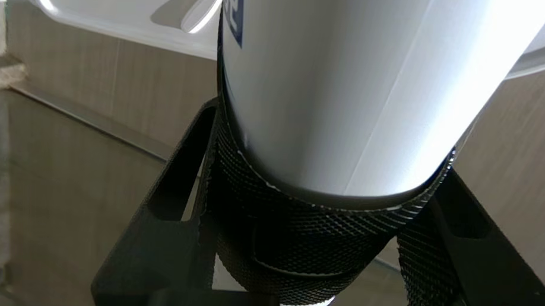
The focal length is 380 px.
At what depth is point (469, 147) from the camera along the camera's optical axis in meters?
0.558

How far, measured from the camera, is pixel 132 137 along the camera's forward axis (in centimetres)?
73.9

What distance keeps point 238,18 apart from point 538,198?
2.078 feet

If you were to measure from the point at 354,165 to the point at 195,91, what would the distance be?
63.5 centimetres

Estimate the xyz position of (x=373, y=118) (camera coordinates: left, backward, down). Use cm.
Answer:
(-1.6, -6.1, -0.6)

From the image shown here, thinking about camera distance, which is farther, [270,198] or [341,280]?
[341,280]

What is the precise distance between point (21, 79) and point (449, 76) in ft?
3.054

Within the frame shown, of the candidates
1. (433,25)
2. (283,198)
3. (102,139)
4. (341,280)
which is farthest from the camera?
(102,139)

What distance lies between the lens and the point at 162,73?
684 mm

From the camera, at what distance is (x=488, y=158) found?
0.555 meters

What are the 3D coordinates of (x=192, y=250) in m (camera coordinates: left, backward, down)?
(0.016, -0.077, 0.019)

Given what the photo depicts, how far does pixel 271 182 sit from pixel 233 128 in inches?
0.54

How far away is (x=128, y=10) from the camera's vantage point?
30.8cm

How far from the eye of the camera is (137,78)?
0.707 metres

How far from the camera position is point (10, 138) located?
811 mm

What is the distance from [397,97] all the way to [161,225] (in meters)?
0.054

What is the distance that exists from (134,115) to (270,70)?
0.731m

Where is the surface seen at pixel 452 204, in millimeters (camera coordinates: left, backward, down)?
(-43, -92, 12)

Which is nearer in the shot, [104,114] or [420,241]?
[420,241]

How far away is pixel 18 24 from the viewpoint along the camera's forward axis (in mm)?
754

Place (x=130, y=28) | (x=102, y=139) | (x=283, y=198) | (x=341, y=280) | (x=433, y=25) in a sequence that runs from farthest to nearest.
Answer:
(x=102, y=139) > (x=130, y=28) > (x=341, y=280) > (x=283, y=198) > (x=433, y=25)

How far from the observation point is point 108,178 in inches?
30.42

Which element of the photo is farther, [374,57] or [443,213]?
[443,213]
